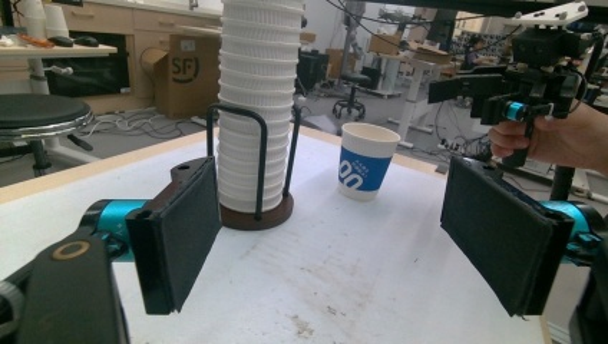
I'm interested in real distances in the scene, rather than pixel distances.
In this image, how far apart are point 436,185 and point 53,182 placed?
0.544m

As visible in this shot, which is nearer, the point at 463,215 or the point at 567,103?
the point at 463,215

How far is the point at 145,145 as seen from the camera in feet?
6.596

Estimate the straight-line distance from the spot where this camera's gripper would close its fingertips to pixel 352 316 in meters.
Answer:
0.182

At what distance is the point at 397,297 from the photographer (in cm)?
28.0

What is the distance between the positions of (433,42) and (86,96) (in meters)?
2.844

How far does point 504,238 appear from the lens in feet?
0.245

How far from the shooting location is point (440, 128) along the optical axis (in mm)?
3487

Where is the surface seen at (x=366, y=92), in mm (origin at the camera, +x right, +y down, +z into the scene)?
(945, -1206, 4731)

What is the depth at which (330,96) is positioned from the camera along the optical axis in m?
4.178

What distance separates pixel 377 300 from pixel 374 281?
0.073ft

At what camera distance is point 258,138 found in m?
0.308

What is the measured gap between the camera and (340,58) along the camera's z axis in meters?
4.458

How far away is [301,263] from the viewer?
11.94 inches

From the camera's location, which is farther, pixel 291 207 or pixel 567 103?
pixel 291 207

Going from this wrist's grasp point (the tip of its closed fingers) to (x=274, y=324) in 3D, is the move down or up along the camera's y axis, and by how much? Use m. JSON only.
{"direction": "down", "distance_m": 0.110}

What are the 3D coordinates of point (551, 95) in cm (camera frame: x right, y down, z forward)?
(23.0, -7.1, 28.8)

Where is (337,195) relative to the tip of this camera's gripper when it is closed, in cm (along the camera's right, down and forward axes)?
(3.8, 2.6, 32.6)

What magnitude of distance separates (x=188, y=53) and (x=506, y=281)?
2.700 meters

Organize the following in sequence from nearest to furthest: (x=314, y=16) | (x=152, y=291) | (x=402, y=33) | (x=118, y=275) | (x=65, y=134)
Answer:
(x=152, y=291)
(x=118, y=275)
(x=65, y=134)
(x=402, y=33)
(x=314, y=16)

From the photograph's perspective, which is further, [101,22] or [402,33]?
[402,33]

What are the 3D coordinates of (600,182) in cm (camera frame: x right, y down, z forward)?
(243.6, 9.1, 254.5)

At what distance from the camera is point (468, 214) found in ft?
0.293

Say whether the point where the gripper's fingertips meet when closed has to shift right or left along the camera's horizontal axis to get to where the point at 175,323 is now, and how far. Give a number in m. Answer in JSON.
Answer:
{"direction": "left", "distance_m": 0.104}

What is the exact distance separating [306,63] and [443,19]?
192.9cm

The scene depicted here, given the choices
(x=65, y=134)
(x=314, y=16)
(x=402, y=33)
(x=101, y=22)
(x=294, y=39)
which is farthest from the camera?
(x=314, y=16)

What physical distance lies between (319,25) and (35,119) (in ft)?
12.712
